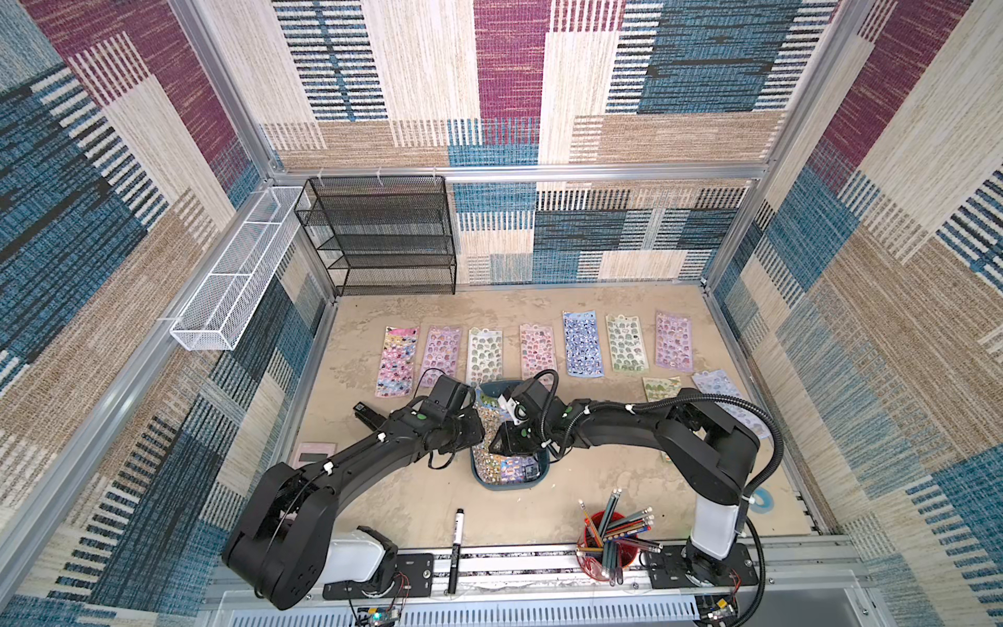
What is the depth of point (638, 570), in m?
0.763
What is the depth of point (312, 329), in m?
1.172
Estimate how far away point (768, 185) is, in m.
0.979
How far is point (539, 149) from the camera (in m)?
0.930
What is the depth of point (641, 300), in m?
1.202
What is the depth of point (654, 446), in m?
0.509
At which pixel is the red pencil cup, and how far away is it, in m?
(608, 544), 0.724 m
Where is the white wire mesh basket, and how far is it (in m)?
(222, 308), 0.728 m
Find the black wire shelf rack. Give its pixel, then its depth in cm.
(370, 235), 112.1 cm
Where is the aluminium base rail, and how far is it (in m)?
(552, 578), 0.751 m
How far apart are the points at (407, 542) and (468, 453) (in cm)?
20.7
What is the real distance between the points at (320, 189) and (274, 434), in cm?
60.4
